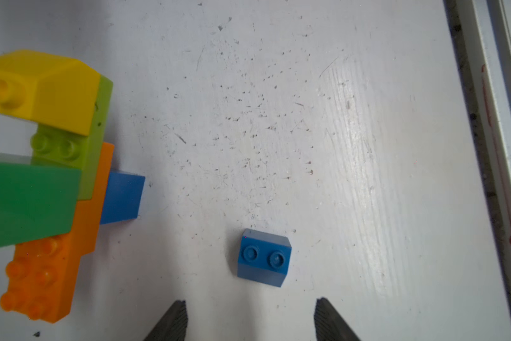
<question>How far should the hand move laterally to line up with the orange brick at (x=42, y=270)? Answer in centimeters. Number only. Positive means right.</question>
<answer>-10.9</answer>
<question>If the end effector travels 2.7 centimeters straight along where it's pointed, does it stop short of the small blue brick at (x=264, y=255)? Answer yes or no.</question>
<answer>yes</answer>
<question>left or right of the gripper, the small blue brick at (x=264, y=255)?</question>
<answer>right</answer>
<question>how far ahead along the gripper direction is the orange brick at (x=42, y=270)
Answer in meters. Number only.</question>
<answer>0.020</answer>
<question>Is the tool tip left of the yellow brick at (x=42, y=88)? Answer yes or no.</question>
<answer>no</answer>
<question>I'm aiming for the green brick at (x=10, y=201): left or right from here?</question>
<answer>left</answer>
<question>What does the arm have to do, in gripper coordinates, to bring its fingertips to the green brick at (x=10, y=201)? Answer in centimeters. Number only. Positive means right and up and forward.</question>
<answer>(-9.6, 4.4, 1.2)</answer>
